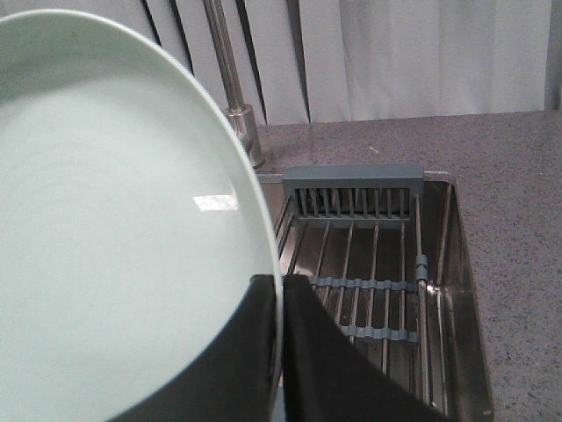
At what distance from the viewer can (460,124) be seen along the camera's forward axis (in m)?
0.678

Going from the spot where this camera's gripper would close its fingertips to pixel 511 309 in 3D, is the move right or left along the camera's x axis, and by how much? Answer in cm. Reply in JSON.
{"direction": "right", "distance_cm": 20.2}

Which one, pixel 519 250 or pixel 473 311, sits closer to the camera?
pixel 473 311

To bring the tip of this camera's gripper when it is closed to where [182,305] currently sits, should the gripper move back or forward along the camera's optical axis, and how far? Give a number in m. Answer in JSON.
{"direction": "forward", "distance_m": 0.023}

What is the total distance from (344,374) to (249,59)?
720 millimetres

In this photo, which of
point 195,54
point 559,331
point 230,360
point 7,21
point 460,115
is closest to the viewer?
point 230,360

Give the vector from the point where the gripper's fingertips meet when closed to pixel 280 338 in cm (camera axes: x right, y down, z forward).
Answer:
(0.0, 0.4, -1.5)

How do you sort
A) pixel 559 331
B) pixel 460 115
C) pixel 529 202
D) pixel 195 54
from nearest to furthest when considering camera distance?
pixel 559 331 → pixel 529 202 → pixel 460 115 → pixel 195 54

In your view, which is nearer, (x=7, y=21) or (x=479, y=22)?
(x=7, y=21)

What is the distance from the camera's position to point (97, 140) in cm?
14.8

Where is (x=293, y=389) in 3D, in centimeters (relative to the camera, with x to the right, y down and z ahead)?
(0.3, 3.5, 8.0)

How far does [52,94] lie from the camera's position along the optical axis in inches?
5.87

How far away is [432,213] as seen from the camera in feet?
1.924

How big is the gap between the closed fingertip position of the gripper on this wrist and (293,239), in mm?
508

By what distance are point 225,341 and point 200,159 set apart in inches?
2.90

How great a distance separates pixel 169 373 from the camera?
0.460ft

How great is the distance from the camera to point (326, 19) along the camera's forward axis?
2.187ft

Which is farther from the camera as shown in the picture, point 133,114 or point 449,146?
point 449,146

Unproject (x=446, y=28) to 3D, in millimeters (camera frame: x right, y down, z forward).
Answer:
(247, -253, 646)

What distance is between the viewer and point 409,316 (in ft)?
1.605

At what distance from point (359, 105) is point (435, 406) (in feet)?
1.669

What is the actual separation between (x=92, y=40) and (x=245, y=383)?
114 millimetres

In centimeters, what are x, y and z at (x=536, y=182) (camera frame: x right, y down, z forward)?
(31.0, -2.0, 52.7)

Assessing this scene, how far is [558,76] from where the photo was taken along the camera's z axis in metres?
0.647

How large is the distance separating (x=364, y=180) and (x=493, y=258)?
20.7 cm

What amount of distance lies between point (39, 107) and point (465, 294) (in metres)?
0.400

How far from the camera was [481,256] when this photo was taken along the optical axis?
0.439 m
